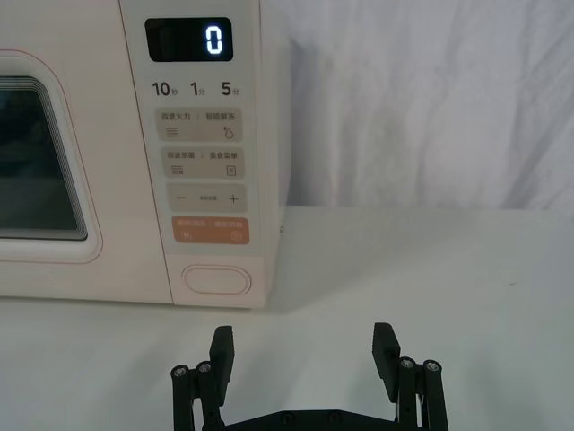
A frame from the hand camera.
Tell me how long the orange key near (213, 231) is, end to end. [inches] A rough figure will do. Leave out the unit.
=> 2
